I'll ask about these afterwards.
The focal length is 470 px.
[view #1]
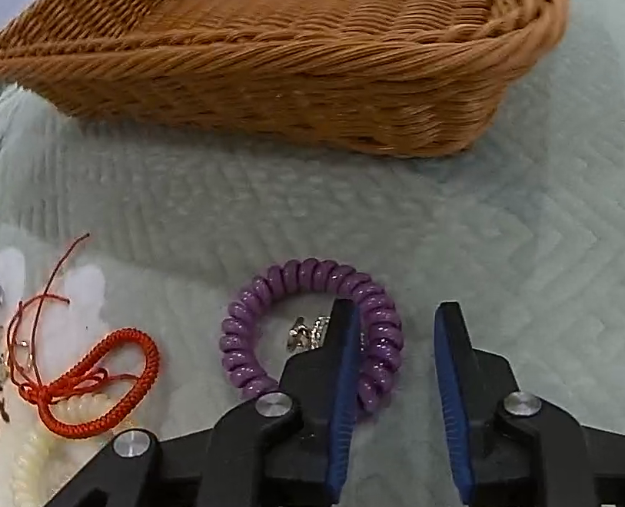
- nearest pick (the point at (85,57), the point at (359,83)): point at (359,83)
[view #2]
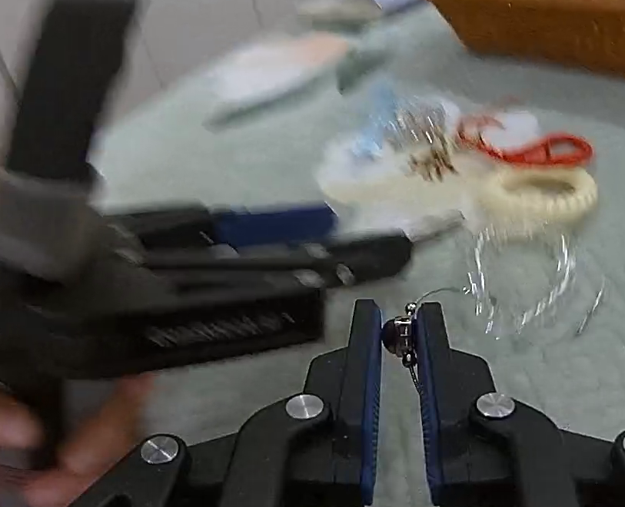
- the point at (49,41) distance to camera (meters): 0.098
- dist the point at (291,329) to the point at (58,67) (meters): 0.093
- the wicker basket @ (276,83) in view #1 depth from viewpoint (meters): 0.138
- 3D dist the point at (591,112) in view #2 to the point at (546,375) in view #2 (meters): 0.180
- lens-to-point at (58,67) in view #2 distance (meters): 0.101
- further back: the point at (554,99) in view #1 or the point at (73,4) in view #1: point at (73,4) in view #1
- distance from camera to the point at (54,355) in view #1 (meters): 0.160
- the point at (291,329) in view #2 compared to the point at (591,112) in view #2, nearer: point at (291,329) in view #2
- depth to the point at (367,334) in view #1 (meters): 0.129
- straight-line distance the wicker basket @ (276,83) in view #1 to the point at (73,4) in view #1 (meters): 0.210
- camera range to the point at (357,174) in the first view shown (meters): 0.172
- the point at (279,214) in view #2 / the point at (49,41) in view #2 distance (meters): 0.140
